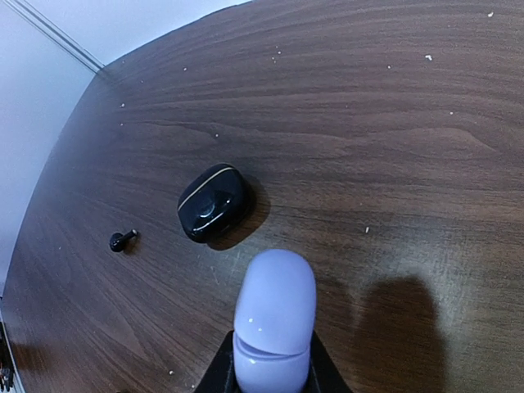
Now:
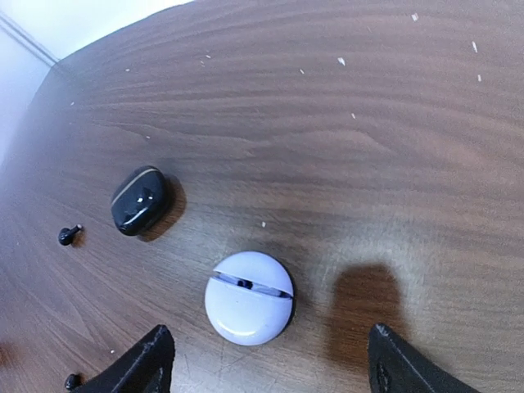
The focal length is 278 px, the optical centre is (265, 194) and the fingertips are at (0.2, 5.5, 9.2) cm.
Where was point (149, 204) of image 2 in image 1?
[227, 207]
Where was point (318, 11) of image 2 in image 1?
[391, 8]
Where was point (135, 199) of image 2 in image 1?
[210, 201]
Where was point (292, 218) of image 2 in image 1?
[399, 222]
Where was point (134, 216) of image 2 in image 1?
[209, 221]
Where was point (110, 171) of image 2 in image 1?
[172, 172]
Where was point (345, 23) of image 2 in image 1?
[422, 19]
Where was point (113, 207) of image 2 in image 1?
[181, 210]
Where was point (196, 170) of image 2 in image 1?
[281, 170]
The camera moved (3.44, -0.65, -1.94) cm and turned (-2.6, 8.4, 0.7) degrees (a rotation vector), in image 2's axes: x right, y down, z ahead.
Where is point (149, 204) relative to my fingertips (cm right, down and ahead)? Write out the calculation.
Match in image 1: (227, 207)
Lens distortion: too large to triangulate
Estimated depth ≈ 18.3 cm
Right of the camera ≈ -8.1 cm
Down from the camera ≈ 0.7 cm
From the fingertips = (right, down, depth) - fingertips = (-8.1, 0.7, 18.3) - (0.2, 5.5, 9.2) = (-8.3, -4.8, 9.1) cm
Between the fingers? no
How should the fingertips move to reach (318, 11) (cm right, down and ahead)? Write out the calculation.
Match in image 1: (391, 8)
Lens distortion: too large to triangulate
Estimated depth ≈ 22.3 cm
Right of the camera ≈ 5.0 cm
Down from the camera ≈ -17.5 cm
From the fingertips = (right, down, depth) - fingertips = (5.0, -17.5, 22.3) - (0.2, 5.5, 9.2) = (4.8, -23.0, 13.1) cm
Between the fingers? no
